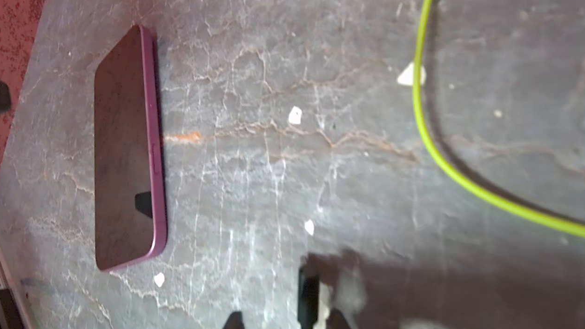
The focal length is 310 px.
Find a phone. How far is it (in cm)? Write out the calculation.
Position in the image: (129, 190)
Edge pixels: (129, 30), (131, 263)
Size in the image = √((131 − 129)² + (263 − 30)²) = 233 px
Real size ≈ 14.7 cm
Depth = focal length × real size ÷ size in the image = 310 × 14.7 ÷ 233 = 19.6 cm
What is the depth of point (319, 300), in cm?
11.5
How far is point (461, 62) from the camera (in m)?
0.099
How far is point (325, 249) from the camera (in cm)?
11.7
